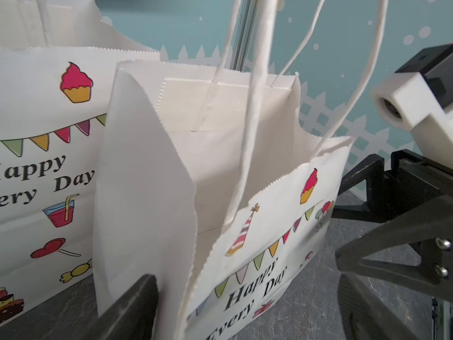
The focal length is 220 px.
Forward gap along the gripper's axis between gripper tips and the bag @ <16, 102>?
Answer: 3.1 inches
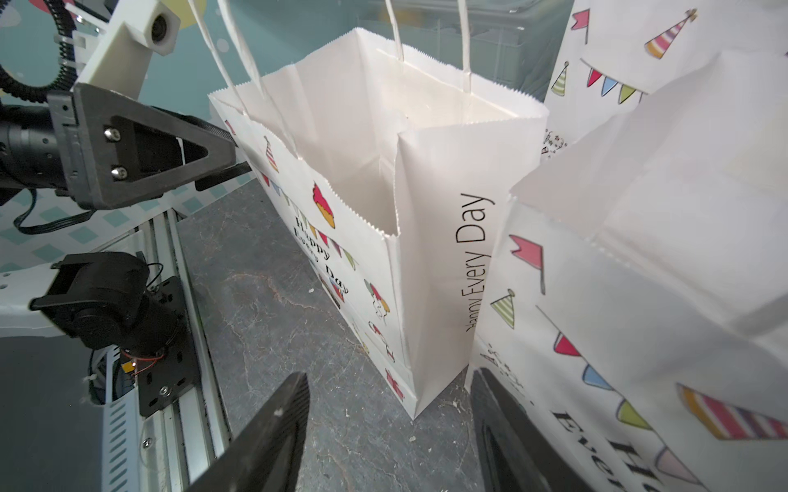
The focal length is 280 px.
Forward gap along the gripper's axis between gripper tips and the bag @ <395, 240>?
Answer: 1.2 inches
